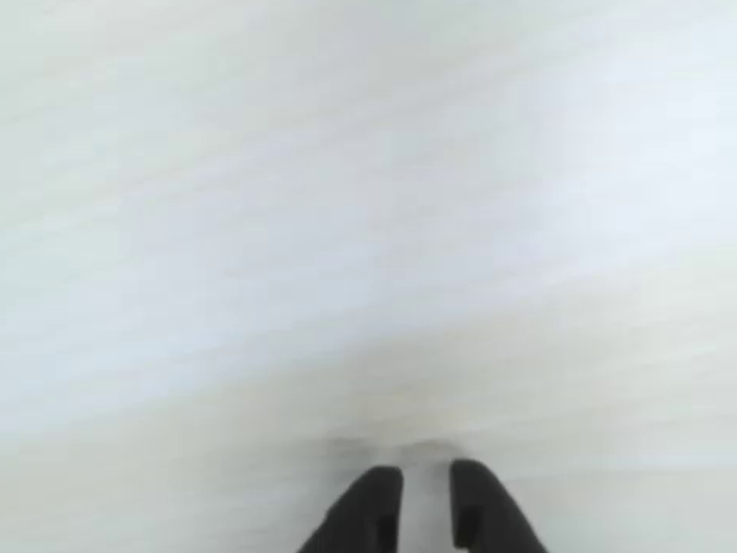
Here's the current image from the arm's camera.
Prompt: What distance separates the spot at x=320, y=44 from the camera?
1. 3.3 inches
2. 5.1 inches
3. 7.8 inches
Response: 2

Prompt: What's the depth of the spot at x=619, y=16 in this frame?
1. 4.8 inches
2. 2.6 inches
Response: 1

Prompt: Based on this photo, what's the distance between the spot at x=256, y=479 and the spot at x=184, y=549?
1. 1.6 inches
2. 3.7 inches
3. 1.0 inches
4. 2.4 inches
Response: 3

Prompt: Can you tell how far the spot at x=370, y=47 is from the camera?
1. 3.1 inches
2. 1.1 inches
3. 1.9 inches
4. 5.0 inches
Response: 4

